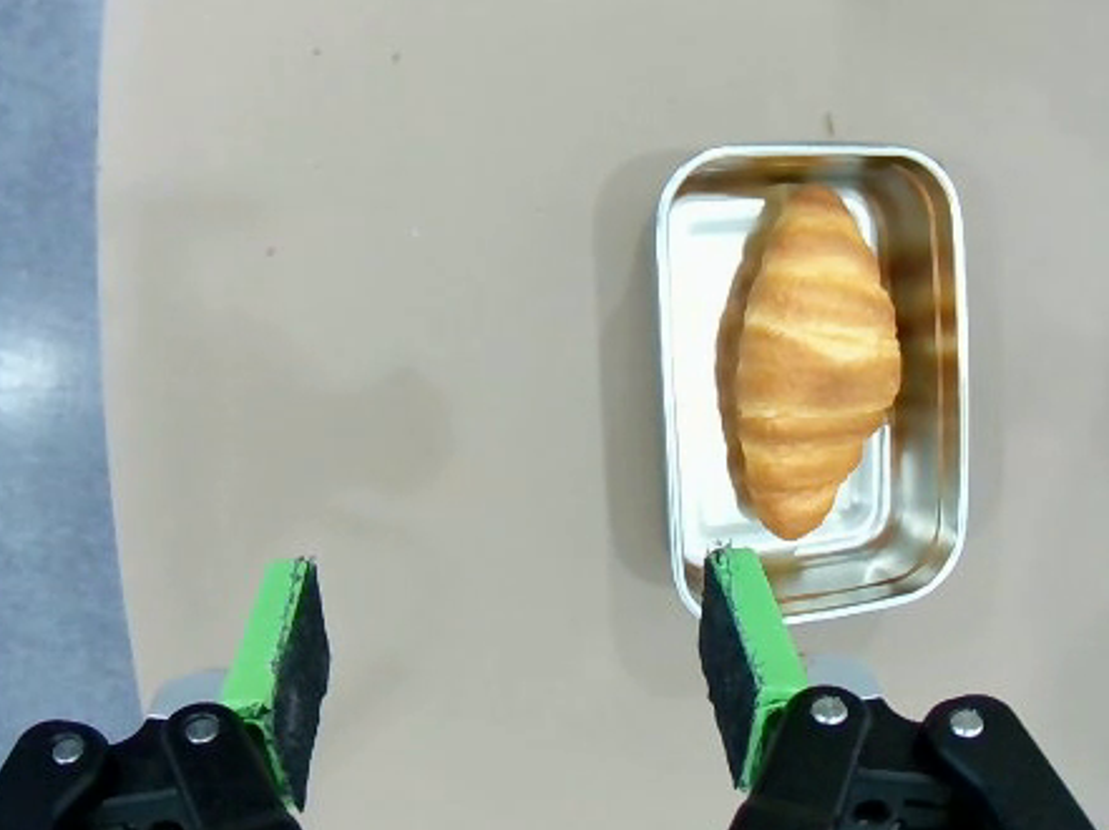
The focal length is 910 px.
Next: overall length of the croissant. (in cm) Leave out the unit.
14.6
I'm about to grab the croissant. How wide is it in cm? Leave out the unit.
7.6
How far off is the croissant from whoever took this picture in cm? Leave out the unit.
34.6
